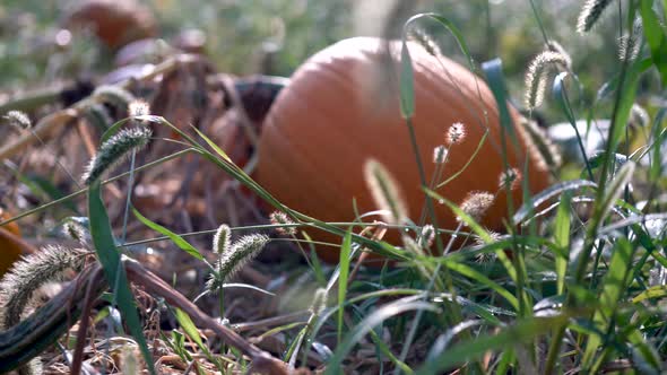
Edge to edge, how wide is the foxtail grass seed head at (x=115, y=151)? [cm]
1.6

Guess how far the foxtail grass seed head at (x=115, y=151) is from the lens. [cm]
77.8

Tell me how long the foxtail grass seed head at (x=115, y=151) is, end to end. [cm]
5.5

